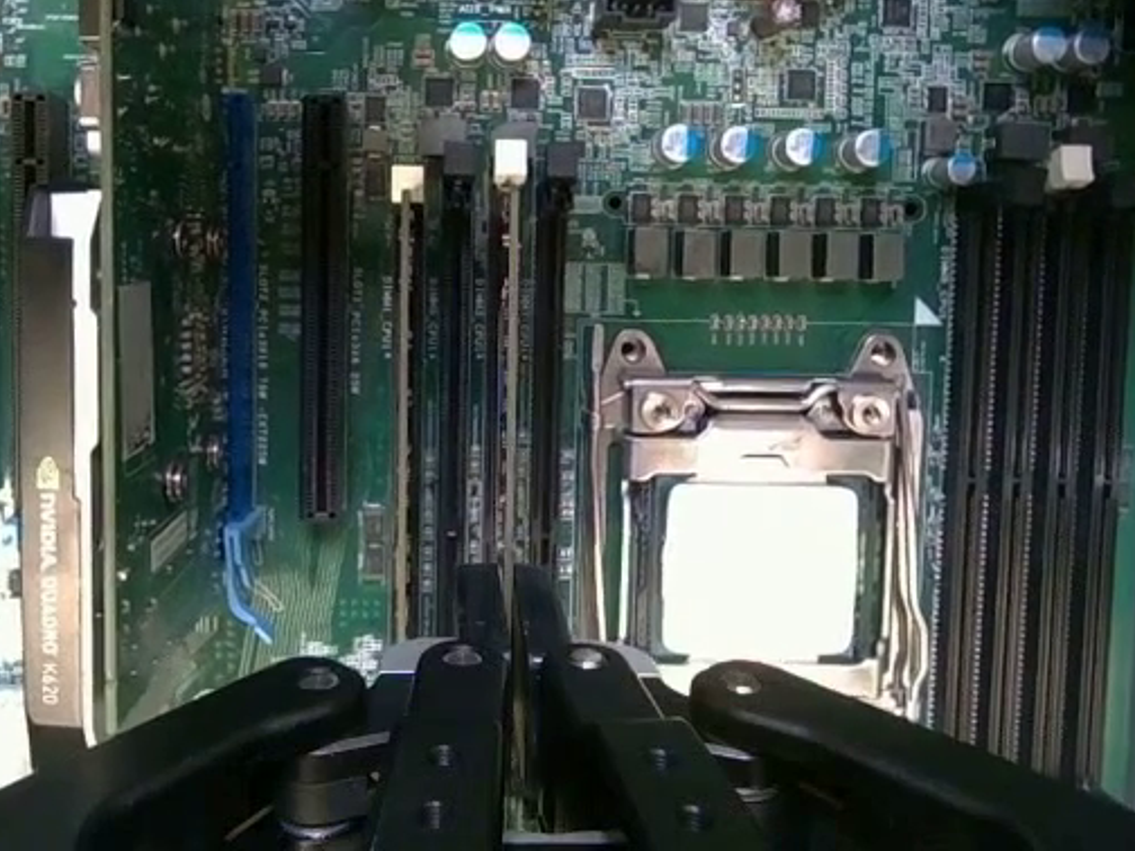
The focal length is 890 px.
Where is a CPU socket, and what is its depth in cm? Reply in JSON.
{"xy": [766, 534], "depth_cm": 19.2}
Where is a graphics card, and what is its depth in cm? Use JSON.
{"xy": [57, 467], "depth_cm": 12.7}
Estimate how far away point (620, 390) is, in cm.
19.4
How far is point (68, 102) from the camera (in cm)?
19.4
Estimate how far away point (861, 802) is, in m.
0.09
